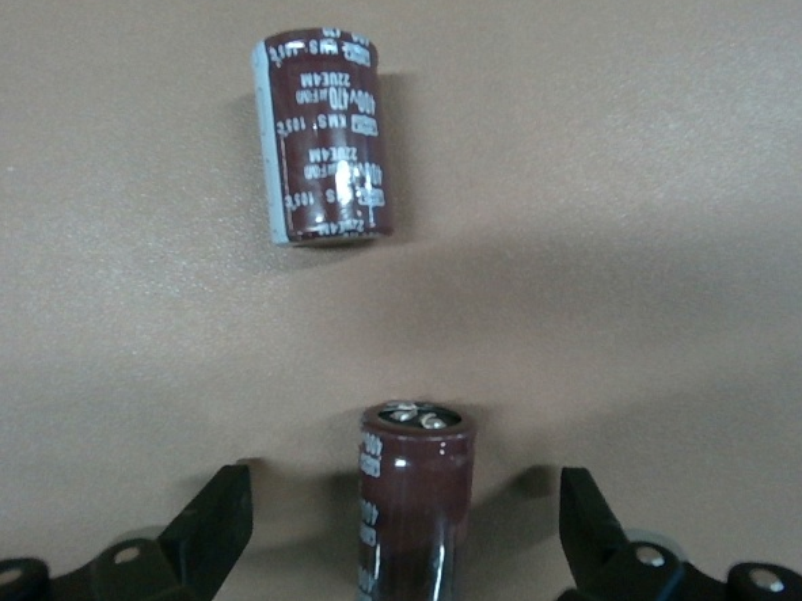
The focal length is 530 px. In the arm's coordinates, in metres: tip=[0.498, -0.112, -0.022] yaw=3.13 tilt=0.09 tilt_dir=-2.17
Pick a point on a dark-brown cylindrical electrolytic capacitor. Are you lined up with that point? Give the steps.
Dark-brown cylindrical electrolytic capacitor: at (410, 537)
Where the gripper would land: (405, 496)
Offset right in the picture: about 0.002 m
Offset up in the picture: about 0.007 m, ignoring height (the point only appears below the landing spot because of the viewpoint)
Picture right, in the arm's axes = (cos(yaw), sin(yaw)) = (cos(3.13), sin(3.13)) = (-1.000, 0.012)
Picture up, in the arm's axes = (-sin(yaw), cos(yaw)) = (-0.012, -1.000)
Move = offset right * picture right + offset up * picture up = 0.002 * (-1.000, 0.012) + 0.007 * (-0.012, -1.000) = (-0.002, -0.007) m
Goal = tip + move = (0.498, -0.112) + (-0.002, -0.007) = (0.496, -0.119) m
Length of the move = sqrt((-0.002)^2 + (-0.007)^2) = 0.007 m
Lined up (within 0.02 m)? 0.007 < 0.02, so yes
